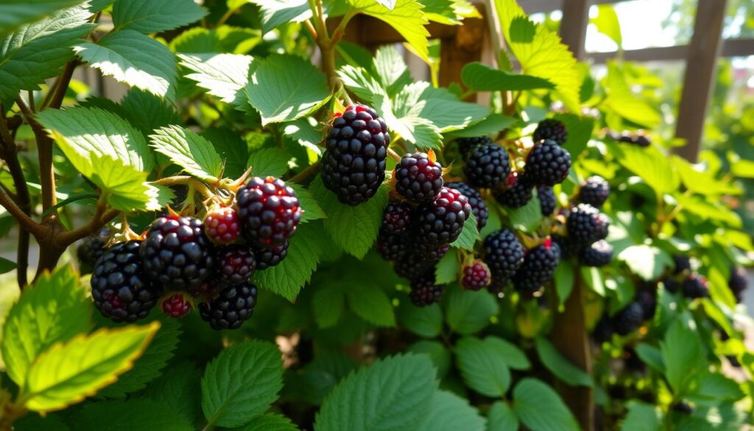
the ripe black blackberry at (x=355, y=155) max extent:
1.2 inches
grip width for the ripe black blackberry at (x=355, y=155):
0.8 inches
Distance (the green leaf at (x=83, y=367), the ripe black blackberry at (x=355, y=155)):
3.7 inches
